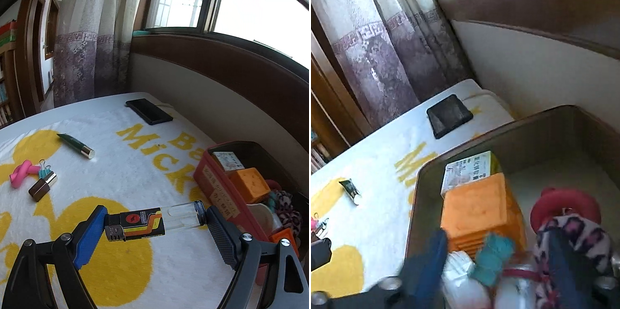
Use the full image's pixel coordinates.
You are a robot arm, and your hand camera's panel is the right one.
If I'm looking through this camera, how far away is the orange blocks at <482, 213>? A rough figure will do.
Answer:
The camera is 0.18 m from the orange blocks at <482, 213>.
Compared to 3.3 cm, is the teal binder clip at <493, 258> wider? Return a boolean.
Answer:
false
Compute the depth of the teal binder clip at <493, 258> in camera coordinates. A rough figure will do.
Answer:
Its depth is about 0.15 m.
